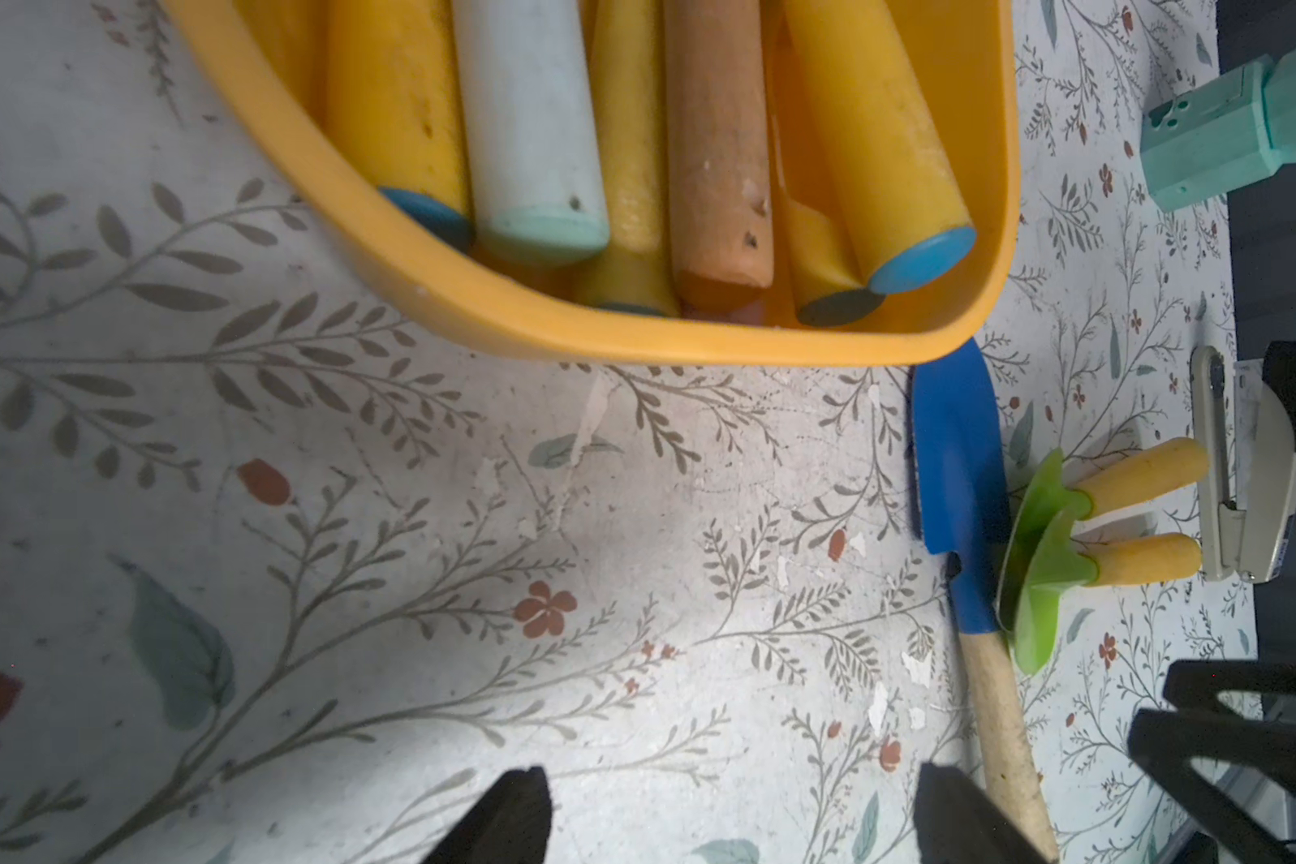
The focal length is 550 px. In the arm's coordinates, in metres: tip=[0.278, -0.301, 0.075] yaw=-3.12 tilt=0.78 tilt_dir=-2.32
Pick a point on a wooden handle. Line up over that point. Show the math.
Wooden handle: at (988, 660)
Spot straight below the gripper: (598, 704)
Gap right in the image ~ 0.150 m
Gap up in the image ~ -0.006 m (as if seen from straight overhead; perspective puts the point's pixel above the landing spot)
Image right, in the arm's axes = (cos(yaw), sin(yaw)) = (cos(-3.12), sin(-3.12)) = (-1.000, -0.022)
Image up, in the arm's axes = (-sin(yaw), cos(yaw)) = (0.022, -1.000)
Move = gap right * image right + gap up * image up = 0.150 * (-1.000, -0.022) + (-0.006) * (0.022, -1.000) = (-0.150, 0.003) m
New position = tip + move = (0.278, -0.301) + (-0.150, 0.003) = (0.128, -0.298) m
Length of the move = sqrt((-0.150)**2 + 0.003**2) = 0.150 m
Lined up before the move (within 0.02 m)? 0.150 >= 0.02, so no
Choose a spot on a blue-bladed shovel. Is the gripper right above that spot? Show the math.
Blue-bladed shovel: at (966, 522)
Spot straight below the gripper: (598, 704)
Gap right in the image ~ 0.149 m
Gap up in the image ~ 0.044 m
Image right, in the arm's axes = (cos(yaw), sin(yaw)) = (cos(-3.12), sin(-3.12)) = (-1.000, -0.022)
Image up, in the arm's axes = (-sin(yaw), cos(yaw)) = (0.022, -1.000)
Move = gap right * image right + gap up * image up = 0.149 * (-1.000, -0.022) + 0.044 * (0.022, -1.000) = (-0.148, -0.047) m
New position = tip + move = (0.278, -0.301) + (-0.148, -0.047) = (0.130, -0.348) m
Length of the move = sqrt((-0.148)**2 + (-0.047)**2) = 0.155 m
Lined up (within 0.02 m)? 0.155 >= 0.02, so no
